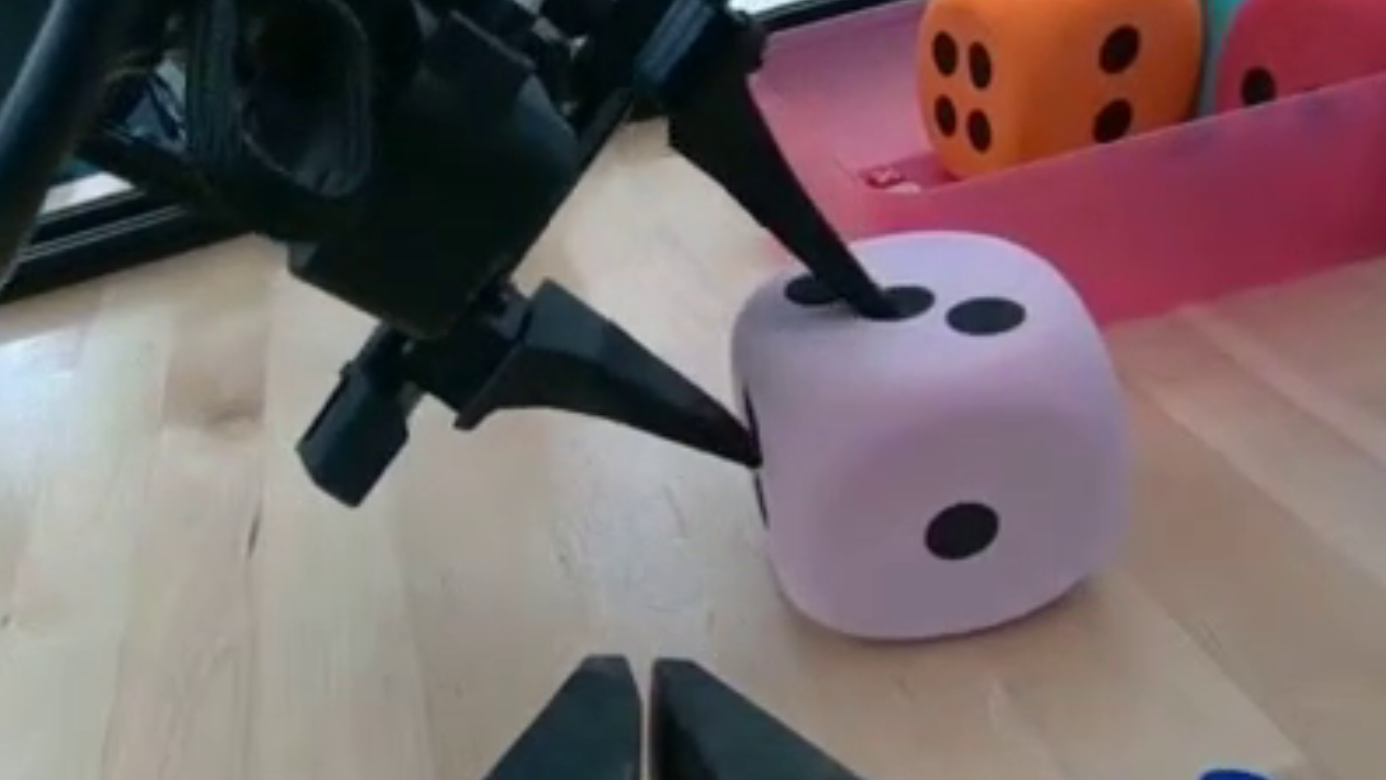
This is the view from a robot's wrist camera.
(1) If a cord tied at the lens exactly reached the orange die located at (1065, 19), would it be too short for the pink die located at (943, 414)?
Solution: no
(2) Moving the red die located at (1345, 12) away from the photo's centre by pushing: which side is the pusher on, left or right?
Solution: left
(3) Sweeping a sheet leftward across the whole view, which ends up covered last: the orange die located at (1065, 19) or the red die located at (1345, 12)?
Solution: the orange die
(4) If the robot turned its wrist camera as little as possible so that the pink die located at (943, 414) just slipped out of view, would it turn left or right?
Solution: left
